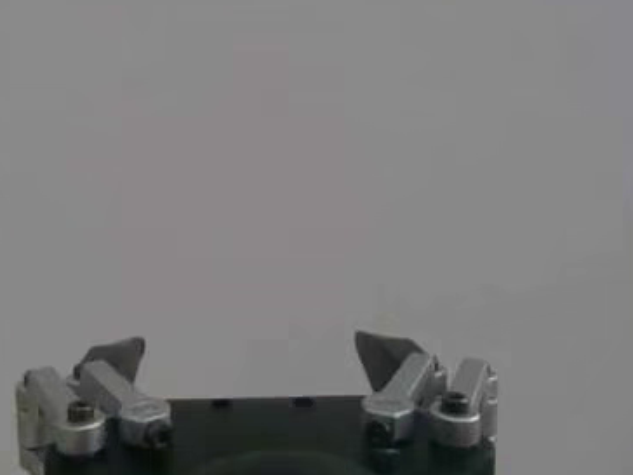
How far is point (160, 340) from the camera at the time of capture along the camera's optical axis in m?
0.413

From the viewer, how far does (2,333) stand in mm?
397

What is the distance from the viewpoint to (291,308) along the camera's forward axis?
421 mm

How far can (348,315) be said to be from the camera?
423mm

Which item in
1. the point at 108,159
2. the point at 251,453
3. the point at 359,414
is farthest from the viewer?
the point at 108,159

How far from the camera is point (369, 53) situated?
43.3cm

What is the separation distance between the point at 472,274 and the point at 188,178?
217mm

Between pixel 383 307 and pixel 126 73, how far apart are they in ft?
0.830

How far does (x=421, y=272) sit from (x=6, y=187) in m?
0.310

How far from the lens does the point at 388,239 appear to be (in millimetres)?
430

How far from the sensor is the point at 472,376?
0.593 feet

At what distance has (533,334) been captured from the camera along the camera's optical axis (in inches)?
16.99

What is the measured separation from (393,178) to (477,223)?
0.069m

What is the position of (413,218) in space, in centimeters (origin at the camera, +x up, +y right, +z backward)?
(1.4, 6.9, -43.4)

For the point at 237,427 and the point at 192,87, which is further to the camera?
the point at 192,87

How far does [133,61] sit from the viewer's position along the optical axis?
404 mm

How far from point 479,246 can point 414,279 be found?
5.3cm

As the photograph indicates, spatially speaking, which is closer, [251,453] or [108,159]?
[251,453]

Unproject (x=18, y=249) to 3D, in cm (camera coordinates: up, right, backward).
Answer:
(-0.9, -21.9, -39.5)

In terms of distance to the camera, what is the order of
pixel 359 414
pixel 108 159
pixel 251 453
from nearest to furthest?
pixel 251 453 → pixel 359 414 → pixel 108 159

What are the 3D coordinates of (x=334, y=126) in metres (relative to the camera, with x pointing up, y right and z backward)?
(0.083, 0.013, -0.432)

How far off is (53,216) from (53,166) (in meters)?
0.037

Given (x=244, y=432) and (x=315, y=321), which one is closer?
(x=244, y=432)
